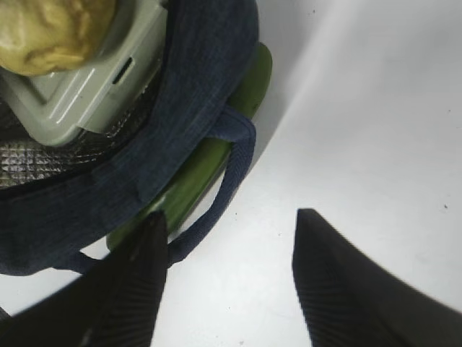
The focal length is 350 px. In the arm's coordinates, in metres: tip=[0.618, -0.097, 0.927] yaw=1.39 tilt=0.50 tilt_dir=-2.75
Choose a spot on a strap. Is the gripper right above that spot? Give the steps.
Strap: at (231, 167)
Going straight down, the gripper lands at: (280, 192)
Gap right in the picture: about -0.031 m
Gap up in the picture: about 0.019 m
Picture right, in the arm's axes = (cos(yaw), sin(yaw)) = (cos(1.39), sin(1.39)) = (0.180, 0.984)
Picture up, in the arm's axes = (-sin(yaw), cos(yaw)) = (-0.984, 0.180)
Move = gap right * picture right + gap up * picture up = -0.031 * (0.180, 0.984) + 0.019 * (-0.984, 0.180) = (-0.024, -0.027) m
New position = tip + move = (0.618, -0.097) + (-0.024, -0.027) = (0.594, -0.124) m
Length of the move = sqrt((-0.024)^2 + (-0.027)^2) = 0.036 m
Lined up (within 0.02 m)? 0.036 >= 0.02, so no
